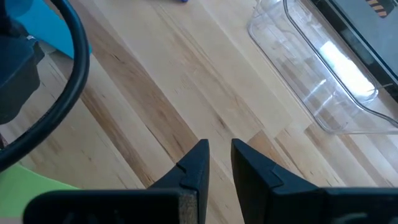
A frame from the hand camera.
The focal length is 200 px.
Q: lateral delta fingertips to the basket @ (x=323, y=74)
Tell me briefly.
A: Probably 19.2 centimetres to the right.
Q: How far is the basket @ (x=323, y=74) beyond where the jaws currently end, along the gripper axis? Tell me briefly.
A: 24.1 centimetres.
